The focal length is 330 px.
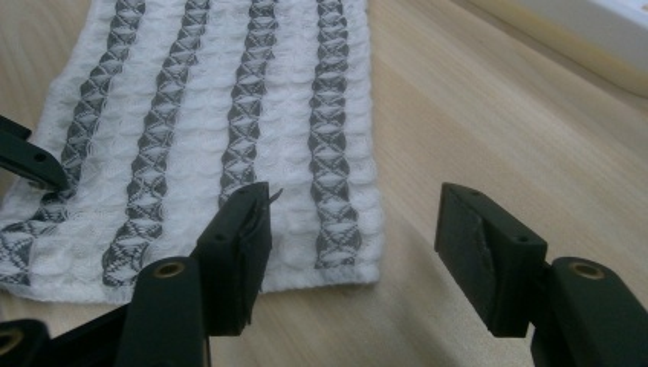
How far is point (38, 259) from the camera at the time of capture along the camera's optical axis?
0.355 ft

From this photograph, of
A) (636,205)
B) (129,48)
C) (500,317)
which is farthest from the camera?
(129,48)

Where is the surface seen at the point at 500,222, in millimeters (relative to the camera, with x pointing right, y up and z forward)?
(39, -9, 73)

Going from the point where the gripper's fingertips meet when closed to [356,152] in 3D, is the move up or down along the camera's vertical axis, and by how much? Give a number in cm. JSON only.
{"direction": "up", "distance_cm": 1.8}

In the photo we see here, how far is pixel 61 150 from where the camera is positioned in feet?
0.423

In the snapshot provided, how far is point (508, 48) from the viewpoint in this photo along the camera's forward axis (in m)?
0.156

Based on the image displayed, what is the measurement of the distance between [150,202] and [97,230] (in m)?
0.019

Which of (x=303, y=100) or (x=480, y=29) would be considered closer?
(x=303, y=100)

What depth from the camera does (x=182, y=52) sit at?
148 mm

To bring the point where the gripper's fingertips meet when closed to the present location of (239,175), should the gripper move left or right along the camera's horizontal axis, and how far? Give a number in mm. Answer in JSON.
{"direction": "left", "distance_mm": 40}

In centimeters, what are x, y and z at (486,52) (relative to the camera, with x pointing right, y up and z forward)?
(7.7, 6.1, 15.5)

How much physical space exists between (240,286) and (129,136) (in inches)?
3.72

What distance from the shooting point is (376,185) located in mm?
124

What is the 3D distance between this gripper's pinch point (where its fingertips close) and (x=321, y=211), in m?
0.010

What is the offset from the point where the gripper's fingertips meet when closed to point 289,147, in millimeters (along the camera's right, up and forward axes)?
(-22, 20, 13)

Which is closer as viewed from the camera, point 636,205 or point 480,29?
point 636,205

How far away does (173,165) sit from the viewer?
0.124 metres

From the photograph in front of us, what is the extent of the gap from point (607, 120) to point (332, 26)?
12.5 centimetres

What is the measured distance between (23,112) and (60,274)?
0.085 metres

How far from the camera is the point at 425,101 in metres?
0.143

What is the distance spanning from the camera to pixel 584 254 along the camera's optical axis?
0.114m

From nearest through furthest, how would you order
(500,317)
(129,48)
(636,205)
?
(500,317)
(636,205)
(129,48)

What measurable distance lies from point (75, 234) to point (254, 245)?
77 millimetres

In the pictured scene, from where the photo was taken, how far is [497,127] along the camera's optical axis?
0.137 metres

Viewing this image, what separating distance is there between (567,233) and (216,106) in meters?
0.141

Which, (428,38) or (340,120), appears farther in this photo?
(428,38)

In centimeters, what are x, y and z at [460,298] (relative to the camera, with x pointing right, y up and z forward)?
(4.5, -3.8, 10.9)
